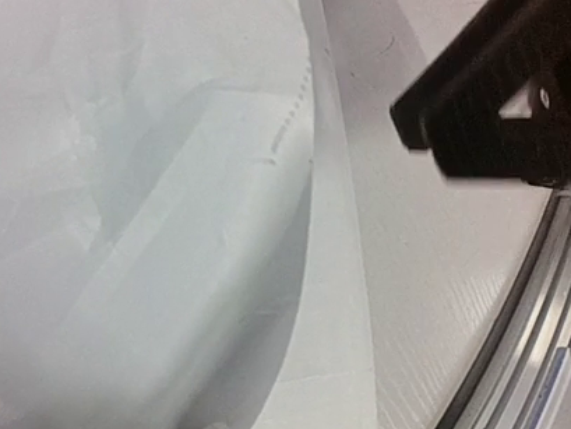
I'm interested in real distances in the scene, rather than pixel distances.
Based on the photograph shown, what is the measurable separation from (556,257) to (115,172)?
270 mm

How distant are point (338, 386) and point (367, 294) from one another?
0.114 feet

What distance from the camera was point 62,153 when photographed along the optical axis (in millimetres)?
108

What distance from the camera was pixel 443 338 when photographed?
0.201 metres

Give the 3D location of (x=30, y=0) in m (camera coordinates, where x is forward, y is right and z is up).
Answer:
(0.103, -0.065, 0.057)

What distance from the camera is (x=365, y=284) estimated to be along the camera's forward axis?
170 millimetres

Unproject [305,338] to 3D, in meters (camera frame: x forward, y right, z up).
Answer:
(0.150, 0.007, -0.040)

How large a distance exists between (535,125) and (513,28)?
0.021m

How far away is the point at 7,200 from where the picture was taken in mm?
98

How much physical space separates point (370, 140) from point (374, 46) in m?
0.042

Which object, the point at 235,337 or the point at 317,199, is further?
the point at 317,199

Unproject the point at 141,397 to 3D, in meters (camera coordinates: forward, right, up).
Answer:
(0.114, -0.037, -0.048)

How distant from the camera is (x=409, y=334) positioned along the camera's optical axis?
18.5 centimetres

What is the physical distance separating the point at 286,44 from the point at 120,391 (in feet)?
0.399

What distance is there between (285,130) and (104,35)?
0.209 feet

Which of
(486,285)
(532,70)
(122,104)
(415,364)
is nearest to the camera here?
(532,70)

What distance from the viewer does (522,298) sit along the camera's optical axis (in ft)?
0.808

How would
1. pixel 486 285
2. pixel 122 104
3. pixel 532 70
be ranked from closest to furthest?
pixel 532 70 < pixel 122 104 < pixel 486 285

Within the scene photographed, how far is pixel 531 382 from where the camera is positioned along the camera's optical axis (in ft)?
0.777

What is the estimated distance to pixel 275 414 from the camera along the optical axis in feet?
0.461

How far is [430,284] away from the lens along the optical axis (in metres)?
0.196

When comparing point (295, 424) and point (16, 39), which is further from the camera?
point (295, 424)
